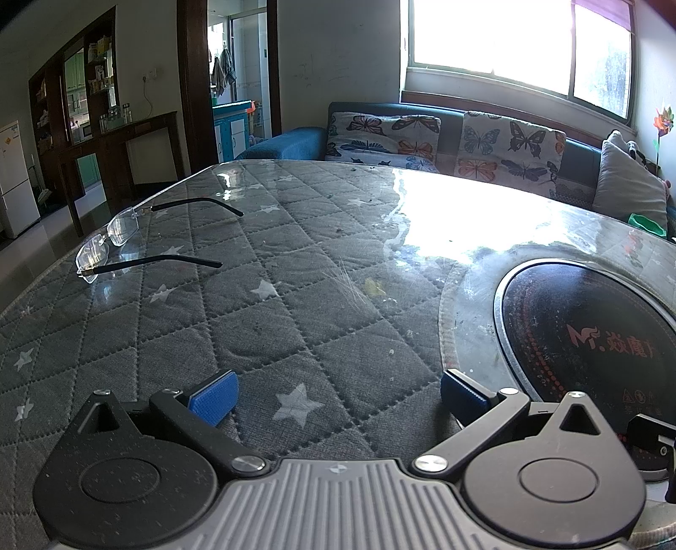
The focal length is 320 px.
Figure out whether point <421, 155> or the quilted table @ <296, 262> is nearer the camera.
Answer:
the quilted table @ <296, 262>
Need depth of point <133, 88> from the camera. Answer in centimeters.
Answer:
180.5 cm
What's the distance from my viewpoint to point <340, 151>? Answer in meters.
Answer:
1.503 m
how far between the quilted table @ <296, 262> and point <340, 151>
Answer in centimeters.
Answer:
144.9 cm
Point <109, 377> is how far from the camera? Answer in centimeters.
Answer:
15.4 cm
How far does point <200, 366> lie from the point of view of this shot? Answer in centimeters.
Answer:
16.7 cm
